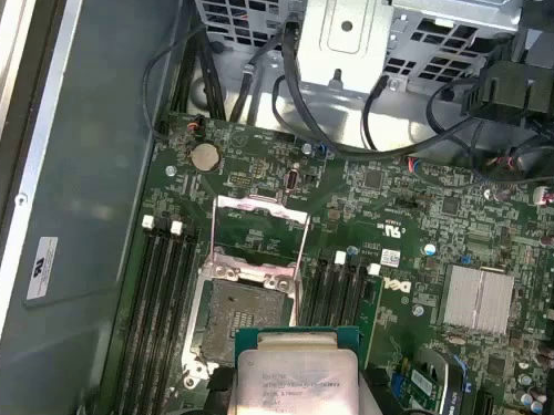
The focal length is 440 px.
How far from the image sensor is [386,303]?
0.312m

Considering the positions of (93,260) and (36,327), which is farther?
(93,260)

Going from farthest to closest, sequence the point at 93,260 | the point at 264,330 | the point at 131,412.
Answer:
1. the point at 131,412
2. the point at 93,260
3. the point at 264,330

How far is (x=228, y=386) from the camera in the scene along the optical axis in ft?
0.458

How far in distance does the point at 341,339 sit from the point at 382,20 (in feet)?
0.584

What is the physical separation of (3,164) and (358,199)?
8.78 inches

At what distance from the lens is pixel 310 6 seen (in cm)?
24.7

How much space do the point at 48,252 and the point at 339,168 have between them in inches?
7.81

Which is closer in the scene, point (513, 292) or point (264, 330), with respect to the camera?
point (264, 330)

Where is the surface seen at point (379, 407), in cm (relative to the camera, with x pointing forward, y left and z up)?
(12.2, -2.9, -5.6)

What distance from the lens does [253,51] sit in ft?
1.127

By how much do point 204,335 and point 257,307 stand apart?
0.043 metres

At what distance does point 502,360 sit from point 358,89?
217mm

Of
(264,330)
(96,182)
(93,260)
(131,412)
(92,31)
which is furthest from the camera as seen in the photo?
(131,412)

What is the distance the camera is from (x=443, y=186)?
1.044 feet

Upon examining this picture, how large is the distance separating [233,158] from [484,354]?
22.8 cm

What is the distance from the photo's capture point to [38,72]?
0.176 meters

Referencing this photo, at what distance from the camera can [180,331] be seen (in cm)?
31.1

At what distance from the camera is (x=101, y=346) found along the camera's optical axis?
0.306 meters

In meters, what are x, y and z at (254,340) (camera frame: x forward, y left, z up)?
(0.157, 0.008, -0.048)

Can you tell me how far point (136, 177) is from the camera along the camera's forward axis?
0.311 meters

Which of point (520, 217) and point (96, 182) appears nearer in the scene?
point (96, 182)

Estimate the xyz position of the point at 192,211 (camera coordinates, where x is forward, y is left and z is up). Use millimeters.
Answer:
(320, 62, -3)
